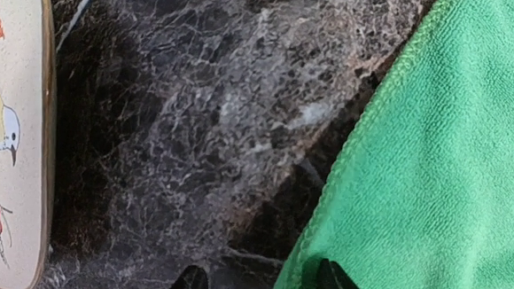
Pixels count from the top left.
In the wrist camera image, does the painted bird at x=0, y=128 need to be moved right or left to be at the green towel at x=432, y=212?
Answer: Right.
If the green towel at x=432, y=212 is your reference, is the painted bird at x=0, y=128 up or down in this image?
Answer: Up.
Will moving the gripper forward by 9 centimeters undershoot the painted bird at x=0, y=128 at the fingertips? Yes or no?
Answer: No.
